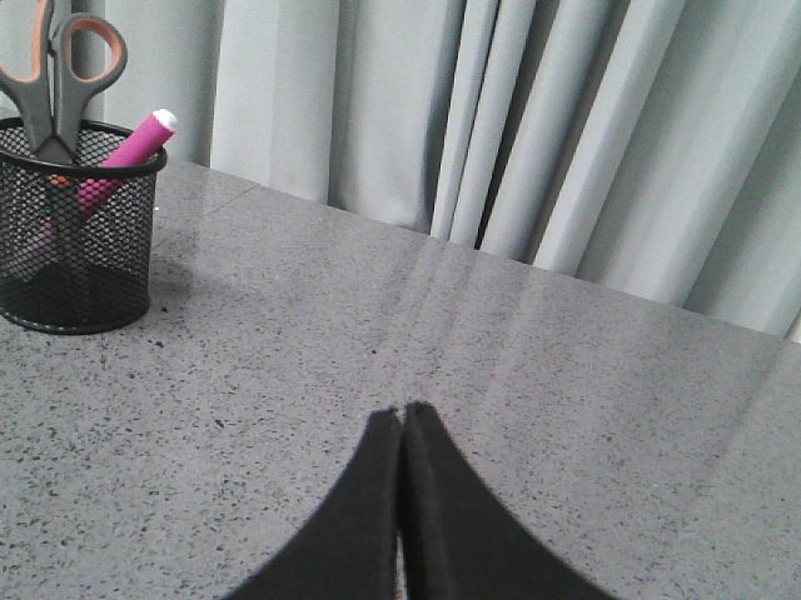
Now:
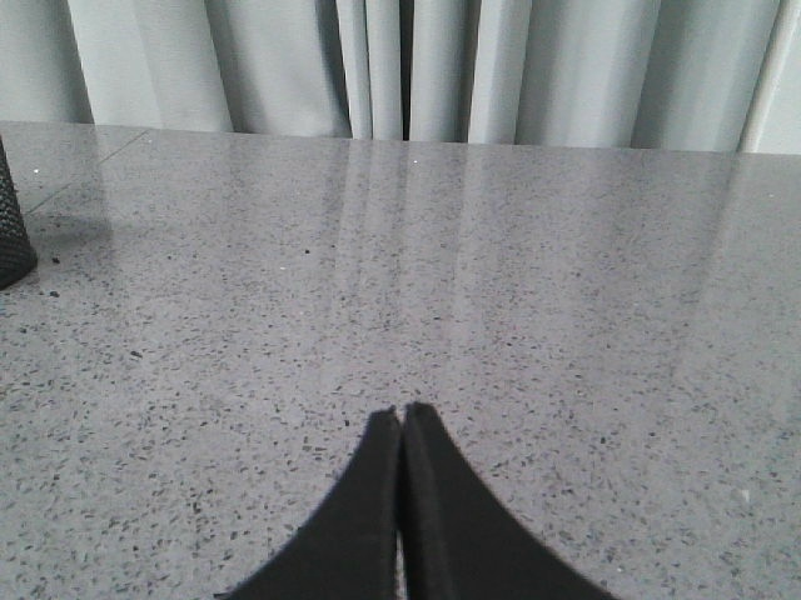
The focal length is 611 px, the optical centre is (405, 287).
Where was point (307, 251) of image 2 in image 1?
[373, 351]
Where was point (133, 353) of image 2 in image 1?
[217, 421]
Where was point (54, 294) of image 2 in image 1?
[159, 344]
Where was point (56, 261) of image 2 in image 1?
[165, 310]
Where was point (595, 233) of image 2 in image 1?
[632, 396]
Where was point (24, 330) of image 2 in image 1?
[132, 375]
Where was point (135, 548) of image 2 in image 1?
out of view
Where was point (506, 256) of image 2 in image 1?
[547, 401]
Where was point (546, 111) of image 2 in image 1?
[612, 254]
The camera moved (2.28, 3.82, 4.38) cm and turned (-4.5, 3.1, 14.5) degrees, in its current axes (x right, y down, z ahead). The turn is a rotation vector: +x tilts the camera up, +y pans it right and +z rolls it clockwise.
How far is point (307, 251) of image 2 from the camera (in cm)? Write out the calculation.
Same point in image 1: (373, 351)
Lens distortion: small
With the camera's turn undone = (373, 351) rotated by (4.5, -3.1, -14.5) degrees = (351, 314)
Disparity in y = 314 − 251 = 63 px
Pixels from centre = 314 − 287 = 27 px
Depth = (focal length × move down − pixels from centre × move ahead) ÷ disparity = (611 × 3.82 − 27 × 4.38) ÷ 63 = (2334.02 − 118.26) ÷ 63 = 2215.76 ÷ 63 = 35.2 cm
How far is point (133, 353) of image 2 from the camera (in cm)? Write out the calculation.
Same point in image 1: (217, 421)
Lens distortion: small
With the camera's turn undone = (217, 421) rotated by (4.5, -3.1, -14.5) degrees = (218, 420)
Disparity in x = 218 − 133 = 85 px
Pixels from centre = 218 − 405 = -187 px
Depth = (focal length × move right − pixels from centre × move ahead) ÷ disparity = (611 × 2.28 − (-187) × 4.38) ÷ 85 = (1393.08 − (-819.06)) ÷ 85 = 2212.14 ÷ 85 = 26.0 cm
